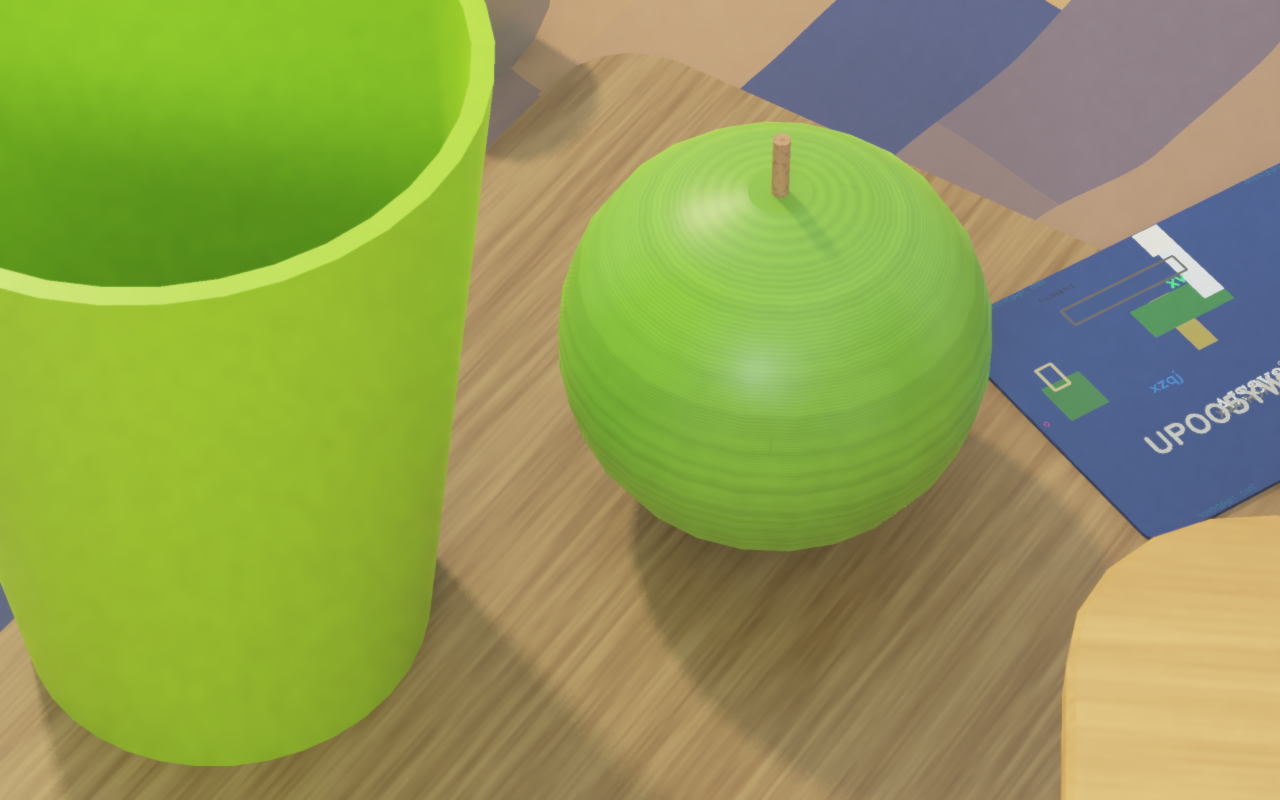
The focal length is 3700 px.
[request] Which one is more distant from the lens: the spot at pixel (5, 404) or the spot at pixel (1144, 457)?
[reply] the spot at pixel (1144, 457)
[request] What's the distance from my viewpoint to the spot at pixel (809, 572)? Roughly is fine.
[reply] 55 centimeters
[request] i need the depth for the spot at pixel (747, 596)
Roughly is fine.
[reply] 55 centimeters
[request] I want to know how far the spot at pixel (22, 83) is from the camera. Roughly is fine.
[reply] 51 centimeters
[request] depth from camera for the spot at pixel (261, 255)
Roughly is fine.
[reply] 54 centimeters
